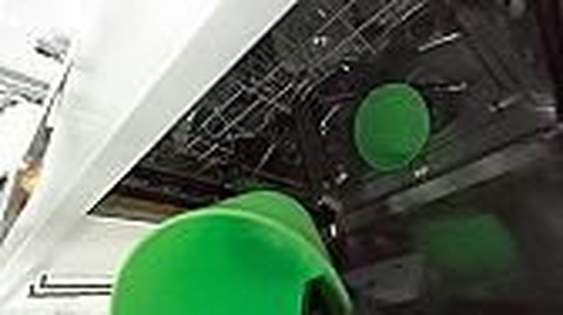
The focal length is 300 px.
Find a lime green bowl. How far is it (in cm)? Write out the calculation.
Position in the image: (390, 125)
Endpoints: (356, 127), (427, 127)
Apparent span = 427 - 356 = 71 px
Real span ≈ 16.2 cm
Depth = focal length × real span / apparent span = 300 × 16.2 / 71 = 68.5 cm
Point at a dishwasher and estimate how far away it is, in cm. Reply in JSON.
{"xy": [487, 78], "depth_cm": 62.6}
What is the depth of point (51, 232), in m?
0.425
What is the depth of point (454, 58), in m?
0.688
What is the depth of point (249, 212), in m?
0.105
